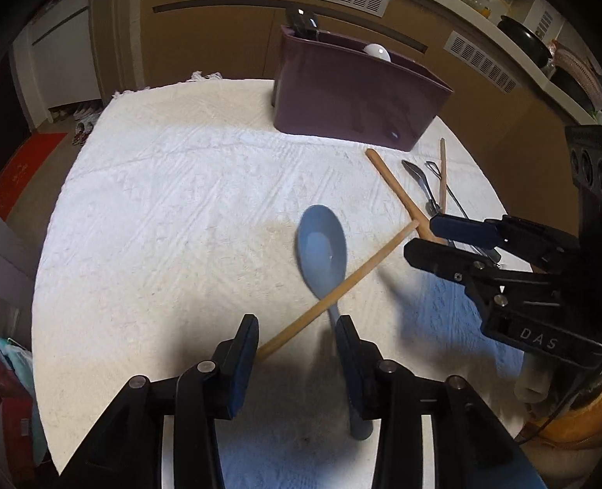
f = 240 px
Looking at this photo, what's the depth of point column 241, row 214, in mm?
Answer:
170 millimeters
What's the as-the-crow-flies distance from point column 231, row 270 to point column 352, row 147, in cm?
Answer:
18.2 centimeters
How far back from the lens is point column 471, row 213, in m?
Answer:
0.247 meters
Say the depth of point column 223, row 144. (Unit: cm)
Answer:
20.2 centimeters
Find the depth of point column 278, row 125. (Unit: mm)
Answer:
224 millimeters
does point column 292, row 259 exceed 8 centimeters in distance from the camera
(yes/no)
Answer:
Yes
